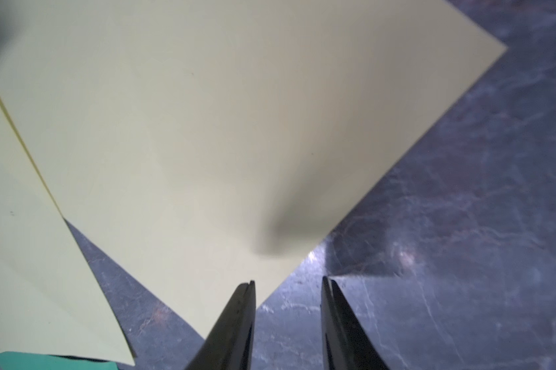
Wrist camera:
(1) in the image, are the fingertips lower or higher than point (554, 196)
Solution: Lower.
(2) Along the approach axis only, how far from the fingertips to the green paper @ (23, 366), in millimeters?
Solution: 55 mm.
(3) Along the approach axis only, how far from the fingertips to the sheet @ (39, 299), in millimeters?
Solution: 54 mm.
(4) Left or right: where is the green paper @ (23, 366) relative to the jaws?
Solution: Left.
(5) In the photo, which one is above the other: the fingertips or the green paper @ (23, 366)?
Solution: The fingertips.
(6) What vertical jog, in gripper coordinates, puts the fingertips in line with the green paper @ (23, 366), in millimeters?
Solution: Down: 175 mm.
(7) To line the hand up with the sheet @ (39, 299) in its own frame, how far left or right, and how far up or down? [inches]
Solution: Left: 8 in, down: 3 in.
